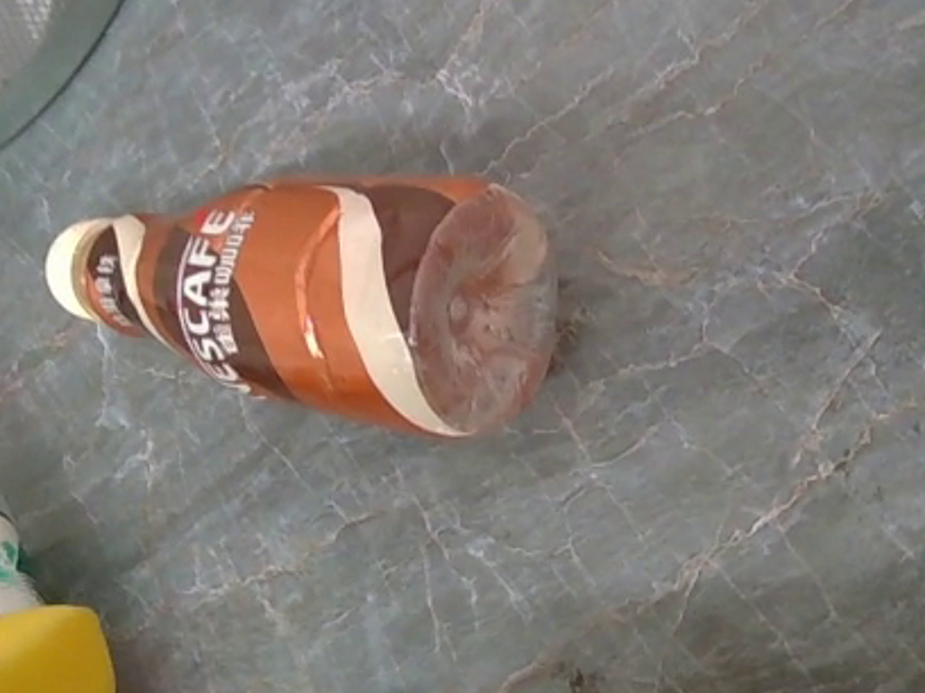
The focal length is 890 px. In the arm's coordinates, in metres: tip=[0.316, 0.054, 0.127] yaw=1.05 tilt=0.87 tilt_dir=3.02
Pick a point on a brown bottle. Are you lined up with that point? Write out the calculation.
Brown bottle: at (320, 306)
Where the gripper would land if it went straight down: (764, 632)
Offset right in the picture ≈ -0.074 m
Offset up in the picture ≈ 0.065 m
Picture right, in the arm's axes = (cos(yaw), sin(yaw)) = (cos(1.05), sin(1.05)) = (0.498, 0.867)
Picture up, in the arm's axes = (-sin(yaw), cos(yaw)) = (-0.867, 0.498)
Move = offset right · picture right + offset up · picture up = -0.074 · (0.498, 0.867) + 0.065 · (-0.867, 0.498) = (-0.093, -0.032) m
Goal = tip + move = (0.316, 0.054) + (-0.093, -0.032) = (0.223, 0.022) m
Distance to move = √((-0.093)² + (-0.032)²) = 0.098 m
Lined up (within 0.02 m)? 0.098 ≥ 0.02, so no
